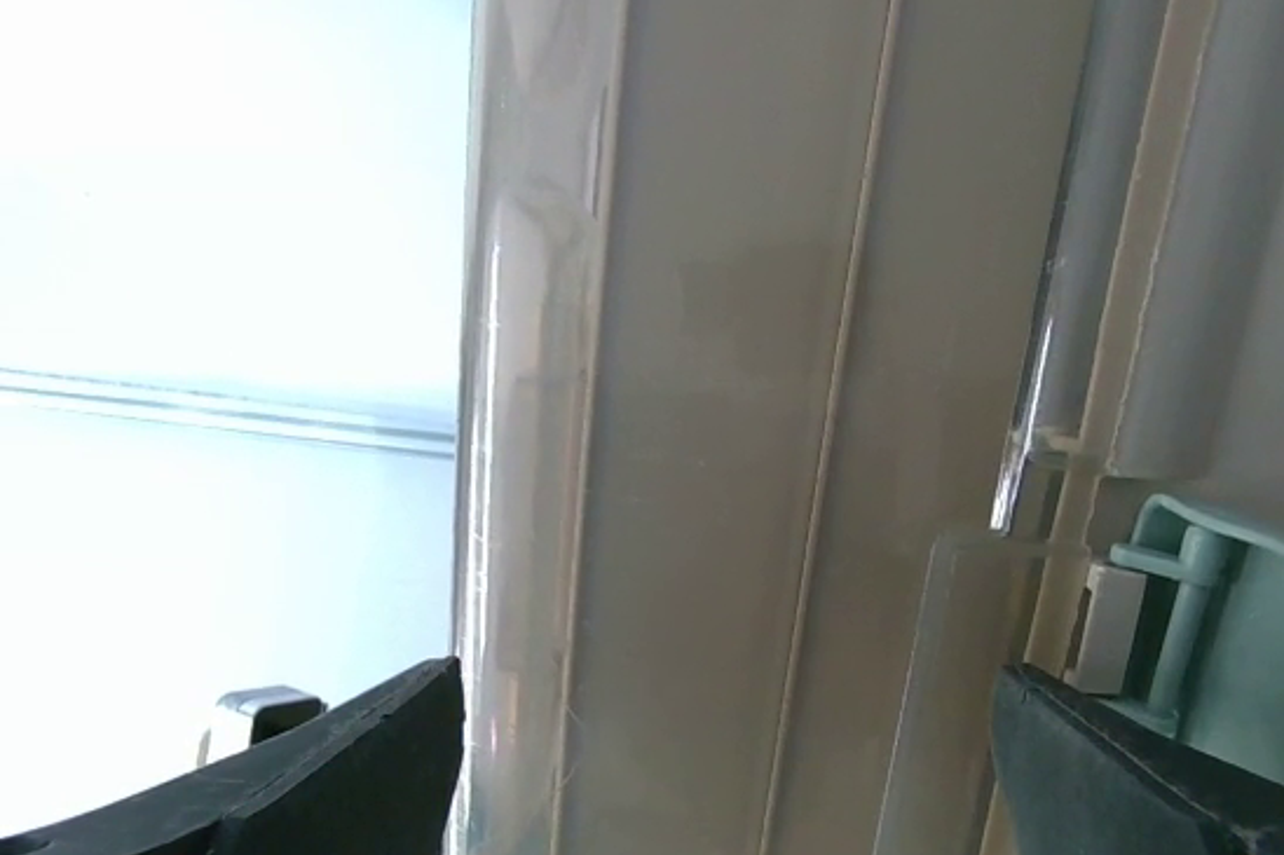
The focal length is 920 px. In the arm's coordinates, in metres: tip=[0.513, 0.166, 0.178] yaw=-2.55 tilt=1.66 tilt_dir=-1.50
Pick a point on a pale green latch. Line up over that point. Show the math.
Pale green latch: at (1278, 628)
Where the gripper would land: (922, 708)
Error right in the image ≈ 0.033 m
Error up in the image ≈ -0.030 m (measured parallel to the ground, though from here the point appears above the landing spot)
Image right, in the arm's axes = (cos(yaw), sin(yaw)) = (cos(-2.55), sin(-2.55)) = (-0.830, -0.558)
Image up, in the arm's axes = (-sin(yaw), cos(yaw)) = (0.558, -0.830)
Move = error right × image right + error up × image up = 0.033 × (-0.830, -0.558) + (-0.030) × (0.558, -0.830) = (-0.044, 0.006) m
Goal = tip + move = (0.513, 0.166) + (-0.044, 0.006) = (0.469, 0.172) m
Distance to move = √((-0.044)² + 0.006²) = 0.044 m
Lined up before the move (within 0.02 m)? 0.044 ≥ 0.02, so no
